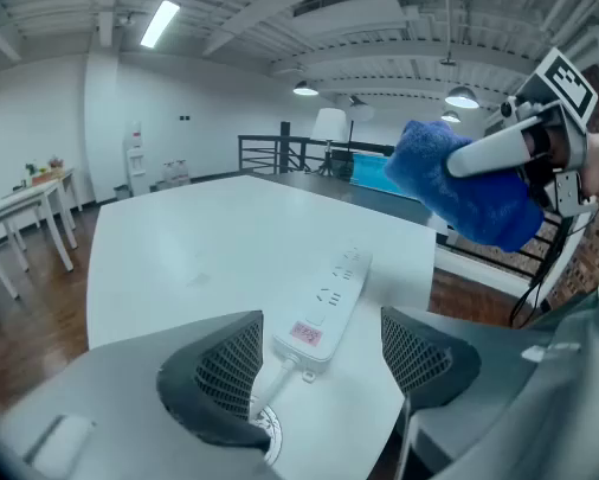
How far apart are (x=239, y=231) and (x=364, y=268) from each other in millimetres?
244

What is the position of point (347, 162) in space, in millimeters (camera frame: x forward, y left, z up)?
(1078, -313, 506)

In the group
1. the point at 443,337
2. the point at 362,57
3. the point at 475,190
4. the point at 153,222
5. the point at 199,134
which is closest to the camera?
the point at 443,337

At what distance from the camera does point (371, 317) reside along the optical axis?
0.184m

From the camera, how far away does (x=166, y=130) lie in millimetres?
2575

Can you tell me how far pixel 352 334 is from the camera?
167 mm

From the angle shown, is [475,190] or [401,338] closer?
[401,338]

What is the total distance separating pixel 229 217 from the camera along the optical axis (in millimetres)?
398

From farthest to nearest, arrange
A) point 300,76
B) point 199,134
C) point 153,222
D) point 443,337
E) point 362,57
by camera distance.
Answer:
1. point 300,76
2. point 199,134
3. point 362,57
4. point 153,222
5. point 443,337

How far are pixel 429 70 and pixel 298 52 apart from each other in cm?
297.4

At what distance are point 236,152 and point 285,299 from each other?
4.487m

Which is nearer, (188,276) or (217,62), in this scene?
(188,276)

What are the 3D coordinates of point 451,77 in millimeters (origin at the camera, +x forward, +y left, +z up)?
(2194, -3409, 3606)

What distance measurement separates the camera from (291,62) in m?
2.927

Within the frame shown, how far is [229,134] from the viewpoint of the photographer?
3.512m

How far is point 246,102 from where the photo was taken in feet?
11.087

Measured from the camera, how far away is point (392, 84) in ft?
10.663

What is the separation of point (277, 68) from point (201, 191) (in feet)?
15.557

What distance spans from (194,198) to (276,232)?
0.335 m

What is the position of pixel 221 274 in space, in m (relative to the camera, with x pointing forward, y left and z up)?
(0.239, 0.106, -0.048)

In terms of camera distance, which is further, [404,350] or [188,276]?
[188,276]

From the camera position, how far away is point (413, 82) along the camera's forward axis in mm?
2923

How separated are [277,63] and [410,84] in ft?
11.206
